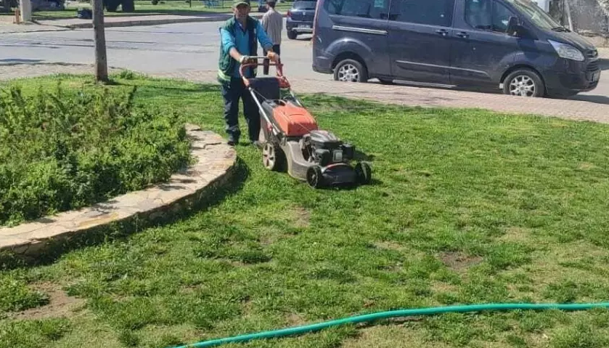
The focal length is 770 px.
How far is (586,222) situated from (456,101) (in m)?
6.43

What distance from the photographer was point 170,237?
5258 millimetres

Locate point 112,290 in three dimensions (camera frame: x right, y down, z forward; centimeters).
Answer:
(-109, 66, 444)

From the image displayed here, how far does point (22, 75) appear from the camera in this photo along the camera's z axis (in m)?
14.5

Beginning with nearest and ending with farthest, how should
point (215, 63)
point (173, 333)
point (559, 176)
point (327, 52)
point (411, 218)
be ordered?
point (173, 333)
point (411, 218)
point (559, 176)
point (327, 52)
point (215, 63)

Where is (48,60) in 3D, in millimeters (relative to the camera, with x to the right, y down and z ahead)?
(-6067, -2686, 18433)

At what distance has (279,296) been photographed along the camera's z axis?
4.40m

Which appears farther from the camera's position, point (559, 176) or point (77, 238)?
point (559, 176)

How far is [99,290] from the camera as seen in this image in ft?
14.5

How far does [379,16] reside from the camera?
1394 centimetres

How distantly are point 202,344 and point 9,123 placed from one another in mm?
4294

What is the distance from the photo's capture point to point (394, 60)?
13812 millimetres

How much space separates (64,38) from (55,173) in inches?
871

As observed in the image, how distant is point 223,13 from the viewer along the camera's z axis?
4601cm

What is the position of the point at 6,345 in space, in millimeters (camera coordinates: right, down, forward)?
(-1440, 827, 3782)

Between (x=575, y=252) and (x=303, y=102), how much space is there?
21.5ft

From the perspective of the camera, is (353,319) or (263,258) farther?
(263,258)

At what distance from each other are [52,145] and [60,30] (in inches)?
995

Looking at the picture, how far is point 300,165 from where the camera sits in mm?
6539

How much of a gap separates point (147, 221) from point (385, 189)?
84.5 inches

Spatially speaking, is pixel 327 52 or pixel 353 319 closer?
pixel 353 319

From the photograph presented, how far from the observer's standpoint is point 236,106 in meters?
7.86

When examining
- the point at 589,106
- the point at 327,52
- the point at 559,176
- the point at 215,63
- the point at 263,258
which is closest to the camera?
the point at 263,258
